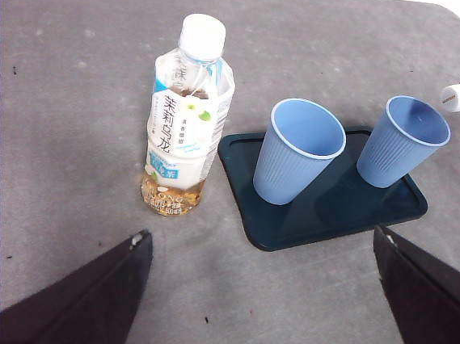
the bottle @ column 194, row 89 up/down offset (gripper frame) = Up 2.0 centimeters.
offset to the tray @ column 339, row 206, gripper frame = Right 9.4 centimeters, down 15.4 centimeters and forward 30.0 centimeters.
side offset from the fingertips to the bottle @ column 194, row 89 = Left 5.2 centimeters.
